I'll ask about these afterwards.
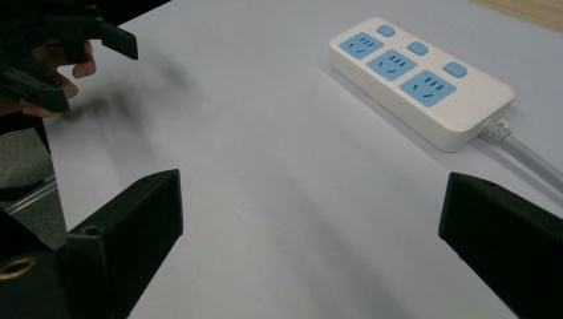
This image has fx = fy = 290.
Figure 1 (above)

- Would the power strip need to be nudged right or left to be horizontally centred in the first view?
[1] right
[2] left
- [2] left
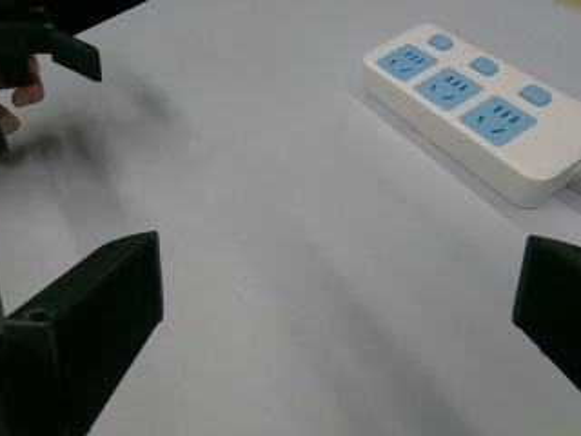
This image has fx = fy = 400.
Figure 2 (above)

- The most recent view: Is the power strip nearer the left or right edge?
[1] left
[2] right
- [2] right
